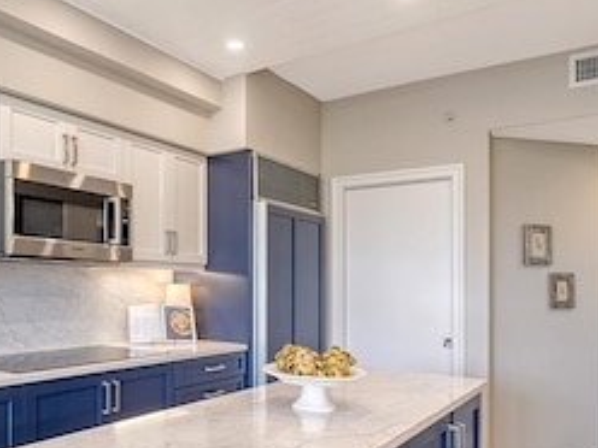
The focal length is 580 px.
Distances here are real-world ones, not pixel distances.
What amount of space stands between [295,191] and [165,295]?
1.23m

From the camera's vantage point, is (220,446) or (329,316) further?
(329,316)

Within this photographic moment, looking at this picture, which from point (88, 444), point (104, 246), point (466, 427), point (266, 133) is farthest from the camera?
point (266, 133)

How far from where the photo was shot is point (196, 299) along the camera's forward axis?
4.00 metres

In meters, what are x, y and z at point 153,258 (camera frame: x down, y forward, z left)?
(0.22, 3.43, 0.92)

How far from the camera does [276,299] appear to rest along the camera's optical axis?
3906 mm

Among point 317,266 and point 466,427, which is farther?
point 317,266

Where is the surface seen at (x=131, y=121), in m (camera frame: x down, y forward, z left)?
(-0.58, 3.29, 1.00)

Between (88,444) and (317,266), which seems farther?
(317,266)

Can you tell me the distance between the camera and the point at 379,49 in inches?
150

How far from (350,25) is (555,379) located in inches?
111

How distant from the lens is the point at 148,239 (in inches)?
134

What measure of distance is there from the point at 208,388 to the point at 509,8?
2.63 meters

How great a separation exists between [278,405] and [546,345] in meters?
2.96

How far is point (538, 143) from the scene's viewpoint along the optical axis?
4454 millimetres

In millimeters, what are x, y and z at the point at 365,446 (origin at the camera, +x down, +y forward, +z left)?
(561, 1446, -151)

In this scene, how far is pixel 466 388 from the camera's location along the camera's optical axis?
7.61ft

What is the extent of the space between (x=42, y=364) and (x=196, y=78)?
6.75 ft

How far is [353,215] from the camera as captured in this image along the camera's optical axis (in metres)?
4.63

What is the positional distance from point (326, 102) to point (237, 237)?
152 cm

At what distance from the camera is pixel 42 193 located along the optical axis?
106 inches

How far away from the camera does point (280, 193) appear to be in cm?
416

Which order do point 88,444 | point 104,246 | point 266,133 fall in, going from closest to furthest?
point 88,444, point 104,246, point 266,133
